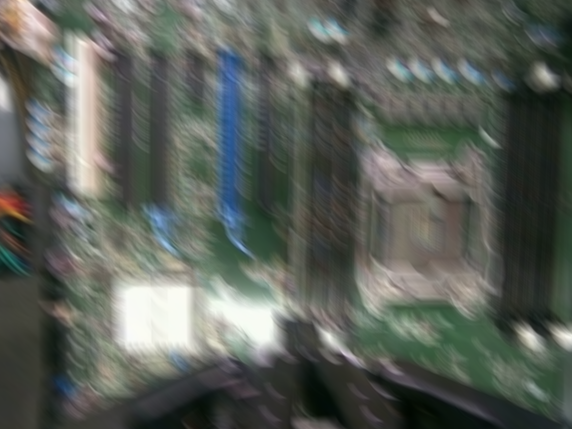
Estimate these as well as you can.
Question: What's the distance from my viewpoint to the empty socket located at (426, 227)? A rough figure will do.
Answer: Seen from the camera, the empty socket located at (426, 227) lies at a depth of 8 inches.

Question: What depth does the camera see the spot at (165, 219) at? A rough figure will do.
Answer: Along the camera's viewing axis, the spot at (165, 219) is 8 inches out.

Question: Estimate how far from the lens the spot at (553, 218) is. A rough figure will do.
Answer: From the lens, the spot at (553, 218) is about 8 inches away.

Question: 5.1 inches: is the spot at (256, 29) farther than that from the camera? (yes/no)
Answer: yes

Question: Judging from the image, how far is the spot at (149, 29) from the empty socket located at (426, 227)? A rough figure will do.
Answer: The real-world distance between the spot at (149, 29) and the empty socket located at (426, 227) is approximately 8 inches.

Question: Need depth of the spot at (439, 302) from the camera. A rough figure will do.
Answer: The depth of the spot at (439, 302) is 8 inches.

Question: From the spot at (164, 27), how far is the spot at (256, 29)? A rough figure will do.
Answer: The 3D distance between the spot at (164, 27) and the spot at (256, 29) comes to 2 inches.

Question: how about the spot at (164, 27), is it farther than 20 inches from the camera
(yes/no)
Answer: no

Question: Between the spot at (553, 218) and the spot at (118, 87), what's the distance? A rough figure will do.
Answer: The spot at (553, 218) and the spot at (118, 87) are 11 inches apart.

